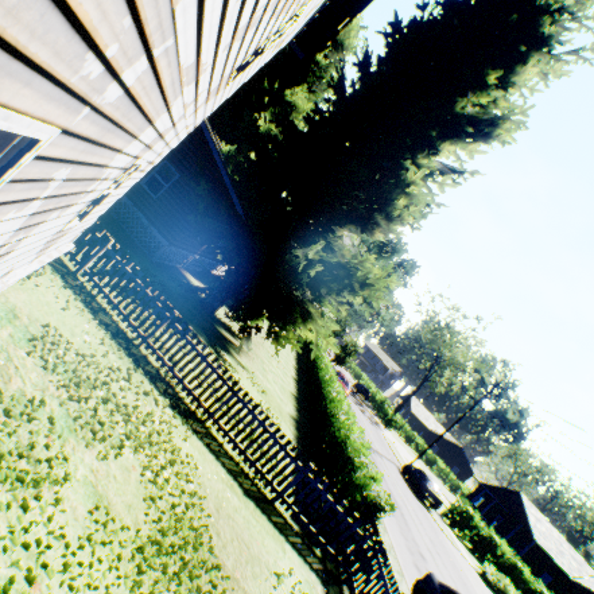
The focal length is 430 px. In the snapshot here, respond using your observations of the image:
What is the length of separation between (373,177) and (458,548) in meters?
26.3

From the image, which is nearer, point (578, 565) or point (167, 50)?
point (167, 50)

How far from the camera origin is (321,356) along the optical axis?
34662mm

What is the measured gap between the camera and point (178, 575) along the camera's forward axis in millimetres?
6181

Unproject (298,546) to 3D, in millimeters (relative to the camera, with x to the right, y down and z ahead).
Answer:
(-20, 5518, 10155)

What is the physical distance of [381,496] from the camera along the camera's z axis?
484 inches

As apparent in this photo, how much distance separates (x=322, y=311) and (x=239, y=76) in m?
12.8

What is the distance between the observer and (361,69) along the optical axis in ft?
64.3

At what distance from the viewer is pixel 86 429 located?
6.73 metres

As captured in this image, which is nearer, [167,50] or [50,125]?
[50,125]

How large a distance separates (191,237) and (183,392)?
10.1 m

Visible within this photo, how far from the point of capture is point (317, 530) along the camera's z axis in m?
10.9

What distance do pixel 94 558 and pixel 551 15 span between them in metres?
23.6

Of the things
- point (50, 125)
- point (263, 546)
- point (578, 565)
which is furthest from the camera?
point (578, 565)

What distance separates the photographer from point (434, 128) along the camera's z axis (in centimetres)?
1887

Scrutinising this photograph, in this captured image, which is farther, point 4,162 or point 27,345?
point 27,345

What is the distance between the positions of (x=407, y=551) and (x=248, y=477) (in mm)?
11558

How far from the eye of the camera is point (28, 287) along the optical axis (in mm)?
8279

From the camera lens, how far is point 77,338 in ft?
27.8

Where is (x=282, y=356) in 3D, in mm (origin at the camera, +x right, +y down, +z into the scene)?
(-1161, 4050, 30809)

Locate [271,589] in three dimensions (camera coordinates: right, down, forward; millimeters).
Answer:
(-490, 5096, 8018)

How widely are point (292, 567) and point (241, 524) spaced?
1.44 m

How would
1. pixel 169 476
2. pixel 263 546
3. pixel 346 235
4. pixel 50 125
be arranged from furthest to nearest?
pixel 346 235 > pixel 263 546 > pixel 169 476 > pixel 50 125
